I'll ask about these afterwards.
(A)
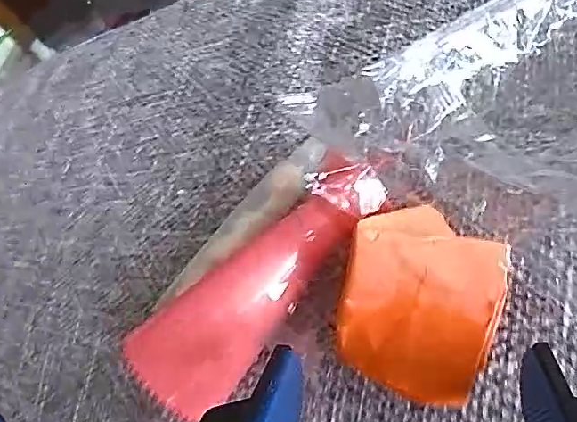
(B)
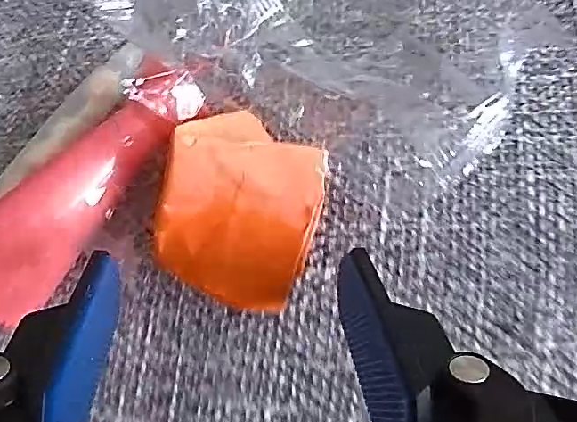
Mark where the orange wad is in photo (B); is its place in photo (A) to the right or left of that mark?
right

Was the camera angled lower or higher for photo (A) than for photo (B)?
higher

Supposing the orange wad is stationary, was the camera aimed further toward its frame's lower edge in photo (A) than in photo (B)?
no

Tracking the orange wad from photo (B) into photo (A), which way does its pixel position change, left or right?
right

